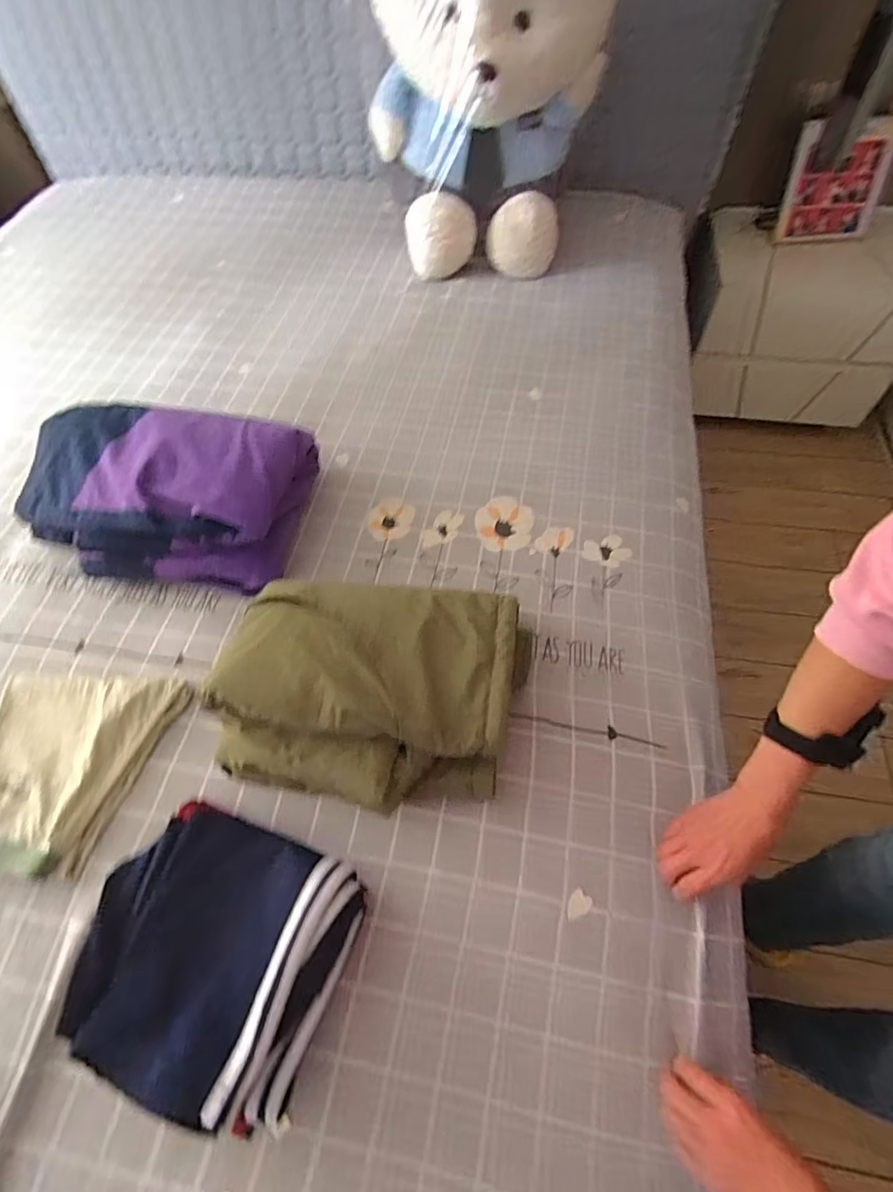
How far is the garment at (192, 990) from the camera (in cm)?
51.8
